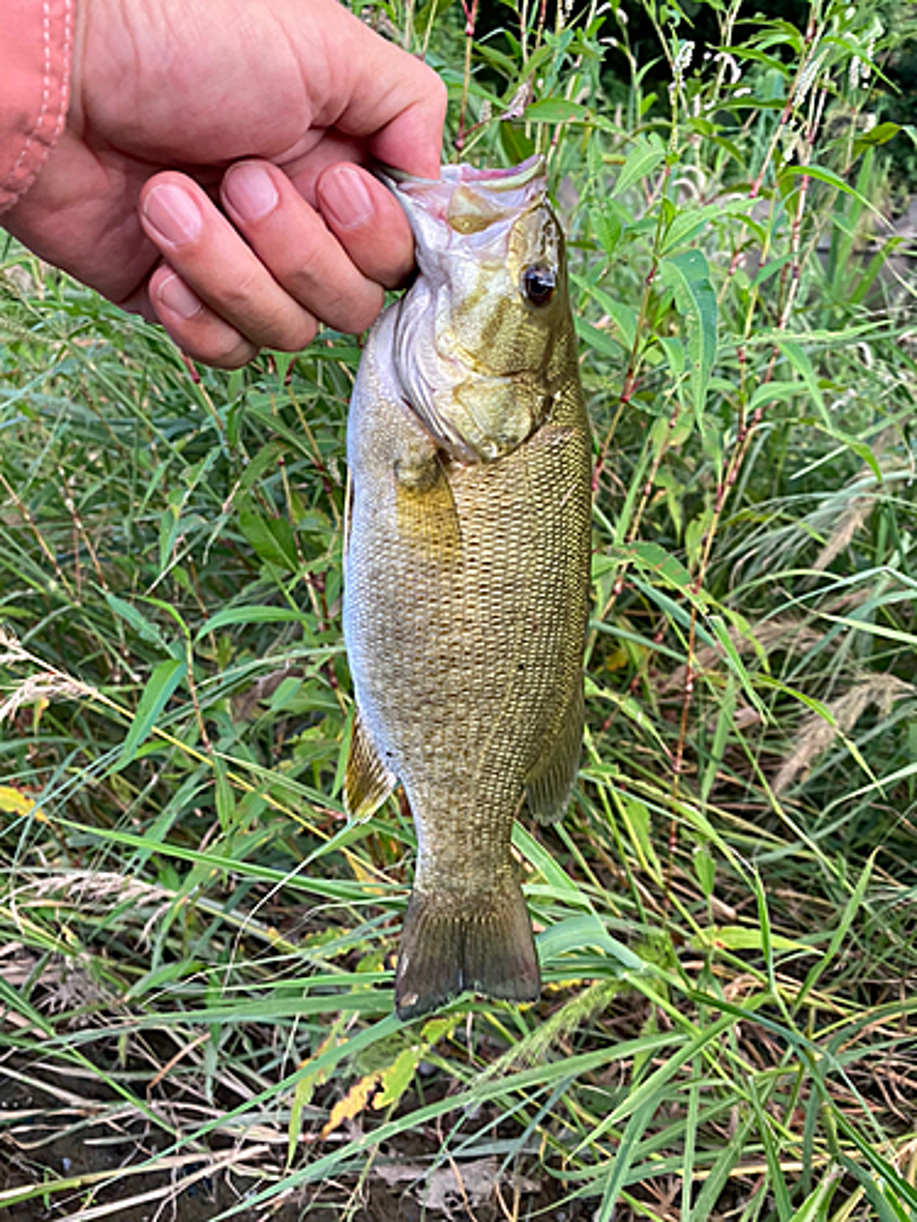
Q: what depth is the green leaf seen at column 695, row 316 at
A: 62.7 centimetres
